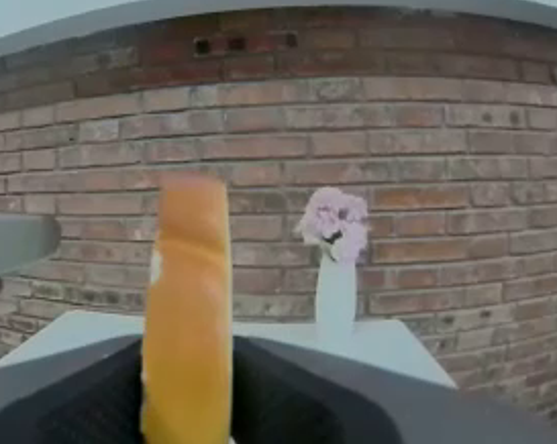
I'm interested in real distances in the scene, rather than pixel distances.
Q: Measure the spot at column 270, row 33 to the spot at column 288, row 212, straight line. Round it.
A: 38 centimeters
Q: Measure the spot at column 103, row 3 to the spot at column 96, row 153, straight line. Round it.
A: 33 centimeters
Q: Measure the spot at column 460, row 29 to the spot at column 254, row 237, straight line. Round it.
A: 67 centimeters
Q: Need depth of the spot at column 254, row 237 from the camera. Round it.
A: 66 centimeters
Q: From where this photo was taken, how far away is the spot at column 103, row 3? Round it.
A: 43 centimeters
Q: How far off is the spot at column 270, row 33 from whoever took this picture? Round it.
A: 59 centimeters
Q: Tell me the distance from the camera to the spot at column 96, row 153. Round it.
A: 61 centimeters
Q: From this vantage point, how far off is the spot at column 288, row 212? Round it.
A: 65 centimeters
